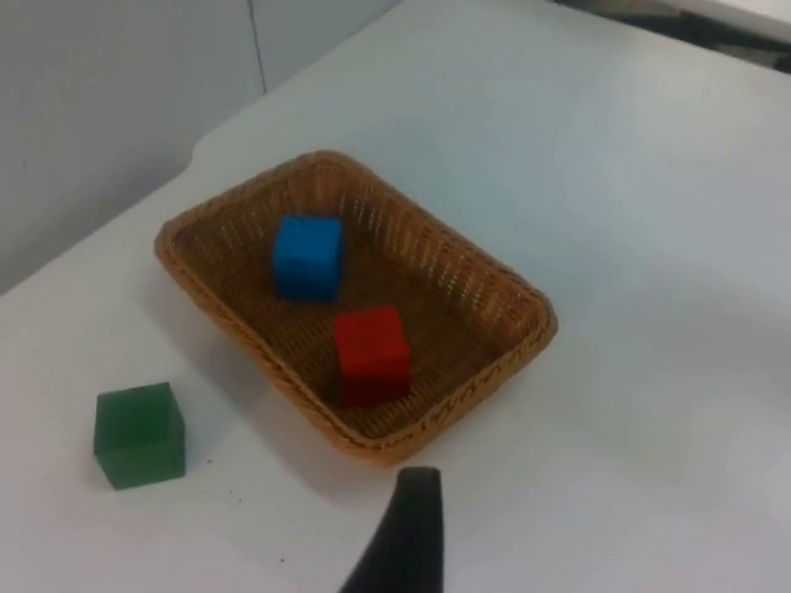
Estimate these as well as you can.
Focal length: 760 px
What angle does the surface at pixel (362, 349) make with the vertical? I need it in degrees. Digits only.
88
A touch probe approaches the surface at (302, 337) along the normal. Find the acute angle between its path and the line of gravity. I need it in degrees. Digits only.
1
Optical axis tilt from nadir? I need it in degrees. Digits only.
43
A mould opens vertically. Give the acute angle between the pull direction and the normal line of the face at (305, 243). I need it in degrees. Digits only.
1
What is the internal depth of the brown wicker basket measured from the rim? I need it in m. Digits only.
0.056
